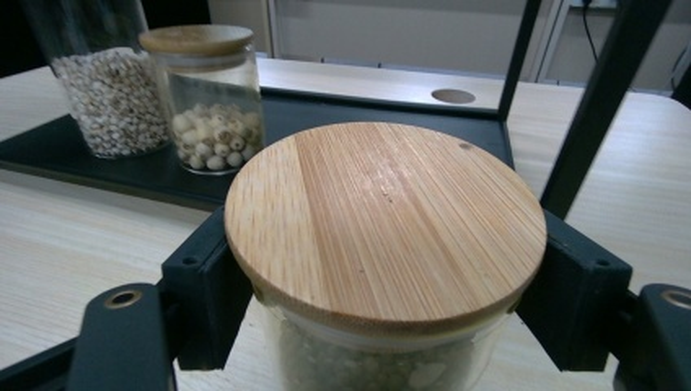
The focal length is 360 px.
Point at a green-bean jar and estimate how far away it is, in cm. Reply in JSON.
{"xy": [383, 235], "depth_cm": 7.0}
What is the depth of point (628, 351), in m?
0.064
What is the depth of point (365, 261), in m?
0.064
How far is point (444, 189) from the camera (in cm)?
8.3
